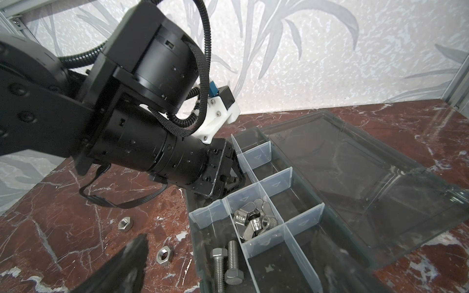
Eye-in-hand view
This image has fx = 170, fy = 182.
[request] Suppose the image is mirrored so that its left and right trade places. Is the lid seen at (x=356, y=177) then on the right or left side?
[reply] left
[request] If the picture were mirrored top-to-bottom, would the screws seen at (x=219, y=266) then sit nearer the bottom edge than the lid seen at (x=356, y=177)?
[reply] no
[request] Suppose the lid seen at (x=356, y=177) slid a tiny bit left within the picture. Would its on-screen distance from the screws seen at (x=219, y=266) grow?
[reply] no
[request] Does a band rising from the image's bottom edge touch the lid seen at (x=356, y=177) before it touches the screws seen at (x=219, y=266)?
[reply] no
